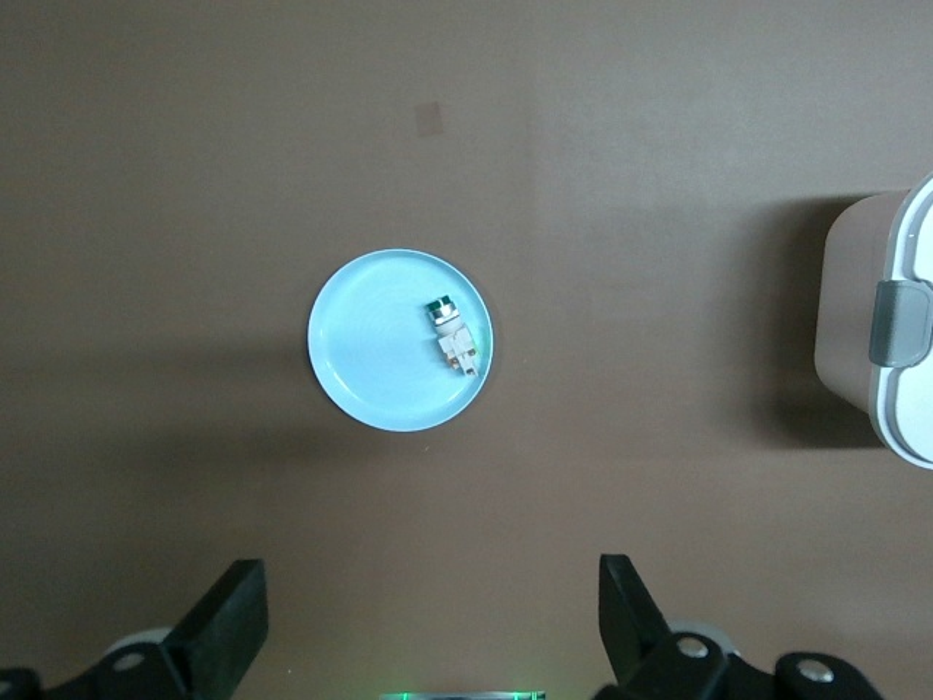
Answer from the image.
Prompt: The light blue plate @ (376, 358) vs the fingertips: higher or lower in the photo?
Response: higher

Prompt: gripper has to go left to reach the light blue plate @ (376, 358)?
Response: yes

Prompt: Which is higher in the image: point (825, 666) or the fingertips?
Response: the fingertips

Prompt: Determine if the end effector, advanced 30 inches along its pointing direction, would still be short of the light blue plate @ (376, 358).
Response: no

